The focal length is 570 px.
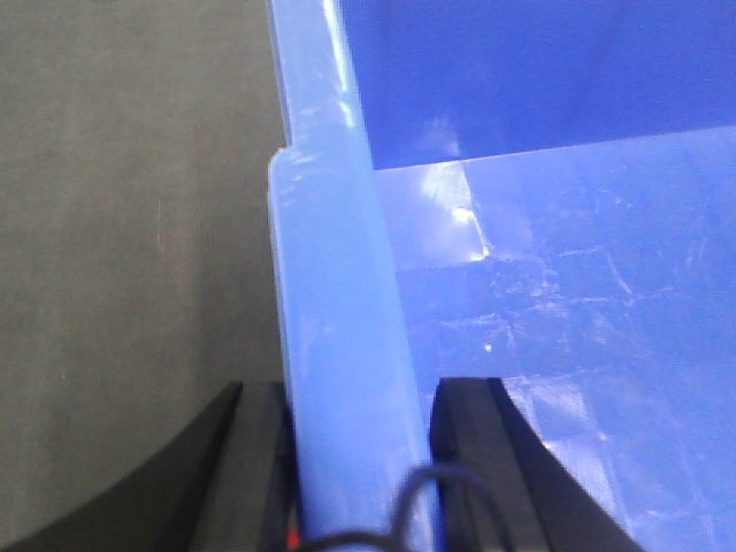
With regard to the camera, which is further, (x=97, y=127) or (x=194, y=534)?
(x=97, y=127)

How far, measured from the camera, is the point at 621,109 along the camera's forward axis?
0.305 m

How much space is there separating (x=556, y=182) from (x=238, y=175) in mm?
312

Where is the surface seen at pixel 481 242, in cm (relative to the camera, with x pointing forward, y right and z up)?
(30.2, 6.7, 0.5)

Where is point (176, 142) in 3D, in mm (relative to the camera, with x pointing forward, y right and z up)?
(568, -177, 108)

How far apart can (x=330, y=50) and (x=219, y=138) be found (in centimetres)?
44.9

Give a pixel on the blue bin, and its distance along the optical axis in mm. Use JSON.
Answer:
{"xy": [575, 344], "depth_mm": 277}

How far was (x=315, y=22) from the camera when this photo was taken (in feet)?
0.471

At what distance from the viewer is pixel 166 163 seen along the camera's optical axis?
0.554 metres

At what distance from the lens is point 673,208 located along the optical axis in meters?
0.311

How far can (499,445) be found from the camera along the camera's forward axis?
8.7 centimetres

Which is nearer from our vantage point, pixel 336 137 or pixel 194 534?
pixel 194 534

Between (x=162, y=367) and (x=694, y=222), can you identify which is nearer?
(x=694, y=222)

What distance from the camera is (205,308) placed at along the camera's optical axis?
1.550 ft

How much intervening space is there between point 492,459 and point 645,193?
0.908ft

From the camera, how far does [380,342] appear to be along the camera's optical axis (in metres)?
0.104

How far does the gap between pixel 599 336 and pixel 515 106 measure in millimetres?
122

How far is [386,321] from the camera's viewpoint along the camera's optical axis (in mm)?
107
